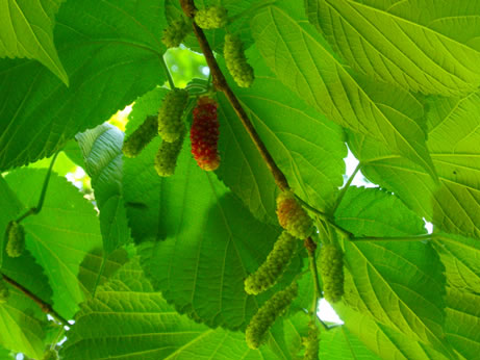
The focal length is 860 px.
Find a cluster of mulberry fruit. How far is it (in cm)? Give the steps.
Pixel: (163, 129)
Edges: (155, 170), (182, 90)
Size in pixels = sqrt((182 - 155)^2 + (170 - 90)^2) = 84 px
Actual size ≈ 2.6 cm
Distance from the camera = focal length * actual size / size in pixels = 860 * 2.6 / 84 = 26.6 cm
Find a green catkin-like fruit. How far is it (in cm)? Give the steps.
Pixel: (269, 315)
Edges: (247, 343), (295, 282)
Size in pixels = sqrt((295 - 247)^2 + (343 - 282)^2) = 78 px
Actual size ≈ 2.4 cm
Distance from the camera = focal length * actual size / size in pixels = 860 * 2.4 / 78 = 26.5 cm
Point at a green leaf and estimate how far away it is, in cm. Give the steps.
Pixel: (196, 240)
Edges: (146, 149), (244, 324)
Size in pixels = sqrt((244 - 146)^2 + (324 - 149)^2) = 201 px
Actual size ≈ 6.8 cm
Distance from the camera = focal length * actual size / size in pixels = 860 * 6.8 / 201 = 29.1 cm
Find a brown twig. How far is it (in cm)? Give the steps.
Pixel: (38, 301)
Edges: (3, 275), (68, 325)
Size in pixels = sqrt((68 - 3)^2 + (325 - 275)^2) = 82 px
Actual size ≈ 3.5 cm
Distance from the camera = focal length * actual size / size in pixels = 860 * 3.5 / 82 = 36.7 cm
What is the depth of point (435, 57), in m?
0.216
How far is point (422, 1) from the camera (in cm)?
21.1
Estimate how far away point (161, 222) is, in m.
0.296
